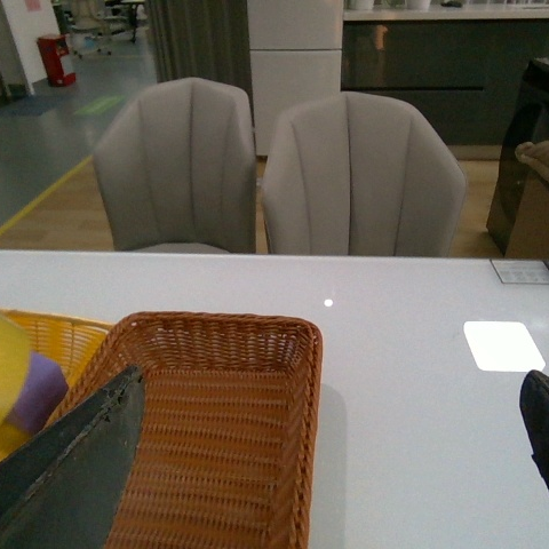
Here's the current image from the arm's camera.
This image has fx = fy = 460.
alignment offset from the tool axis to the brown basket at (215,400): Left by 9.8 centimetres, then down by 30.1 centimetres.
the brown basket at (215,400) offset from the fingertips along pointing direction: 29.6 centimetres.
